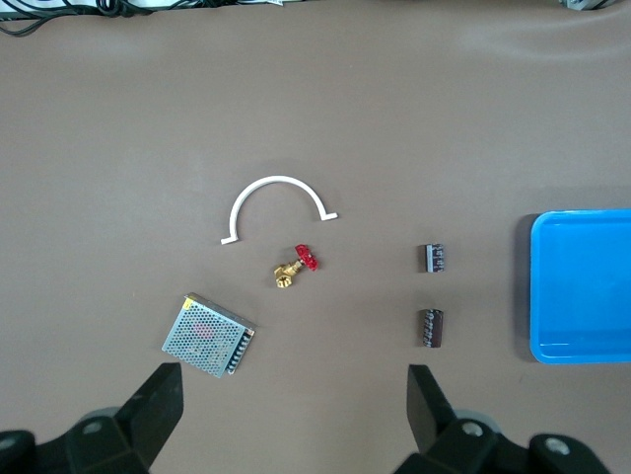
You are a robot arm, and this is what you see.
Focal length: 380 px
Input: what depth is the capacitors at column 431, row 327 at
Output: Approx. 65.2 centimeters
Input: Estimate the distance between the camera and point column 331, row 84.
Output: Approx. 65.3 centimeters
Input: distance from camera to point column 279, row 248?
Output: Approx. 66.5 centimeters
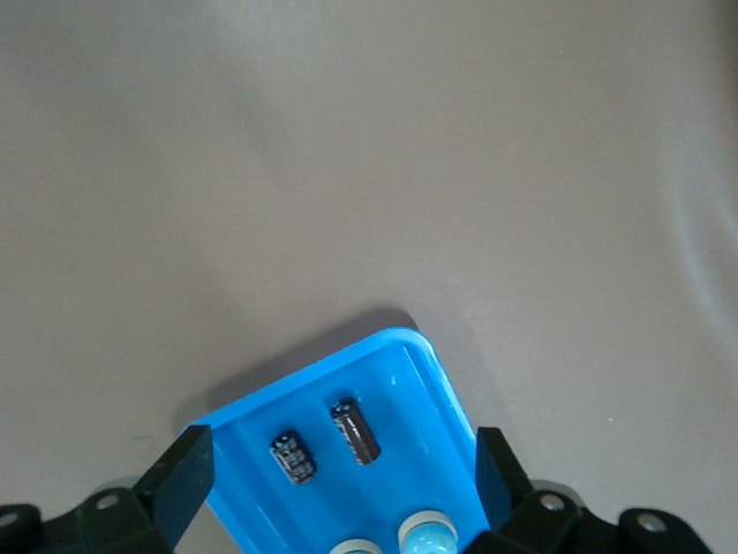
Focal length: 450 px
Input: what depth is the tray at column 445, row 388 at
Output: Approx. 42.5 centimeters
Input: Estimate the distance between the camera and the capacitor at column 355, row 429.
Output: Approx. 42.8 centimeters
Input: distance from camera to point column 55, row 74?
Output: Approx. 35.7 centimeters
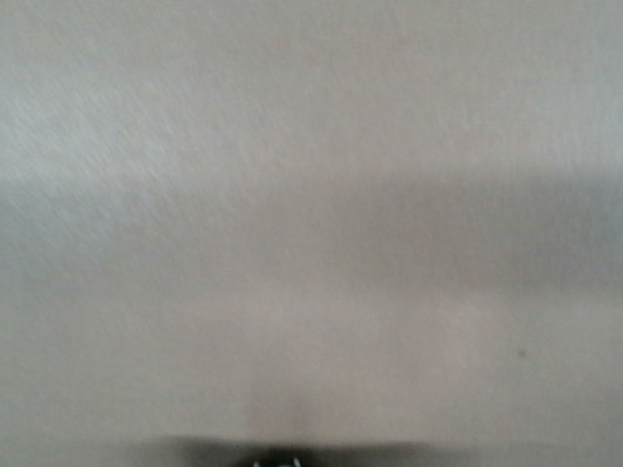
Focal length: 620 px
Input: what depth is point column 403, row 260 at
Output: Approx. 16.2 centimeters
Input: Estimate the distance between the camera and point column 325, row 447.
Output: Approx. 16.8 centimeters
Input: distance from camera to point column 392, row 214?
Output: Approx. 16.1 centimeters
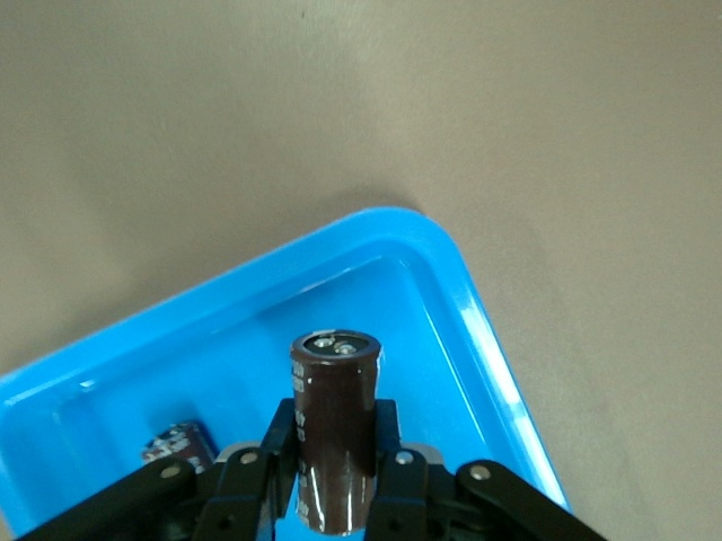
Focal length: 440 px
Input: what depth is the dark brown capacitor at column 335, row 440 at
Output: Approx. 13.5 centimeters
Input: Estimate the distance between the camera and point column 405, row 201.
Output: Approx. 22.1 centimeters
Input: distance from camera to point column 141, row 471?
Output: Approx. 11.1 centimeters
